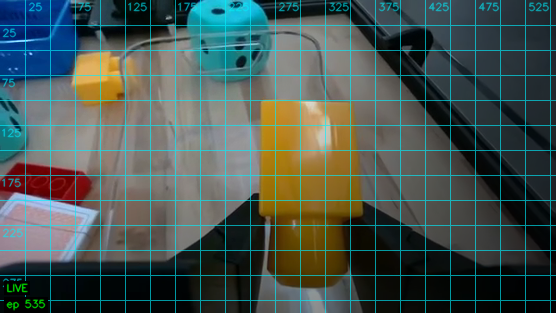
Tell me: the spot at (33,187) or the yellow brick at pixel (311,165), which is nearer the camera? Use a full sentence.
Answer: Between the spot at (33,187) and the yellow brick at pixel (311,165), the one that comes first in depth is the yellow brick at pixel (311,165).
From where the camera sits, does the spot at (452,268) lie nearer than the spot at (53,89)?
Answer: yes
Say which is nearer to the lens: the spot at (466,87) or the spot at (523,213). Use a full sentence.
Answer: Of the spot at (466,87) and the spot at (523,213), the shallower in depth is the spot at (523,213).
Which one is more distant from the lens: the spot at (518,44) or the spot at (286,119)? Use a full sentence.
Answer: In this photo, of the spot at (518,44) and the spot at (286,119), the more distant one is the spot at (518,44).
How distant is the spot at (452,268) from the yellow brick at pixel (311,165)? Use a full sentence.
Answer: The segment joining the yellow brick at pixel (311,165) and the spot at (452,268) has a length of 0.046 m.
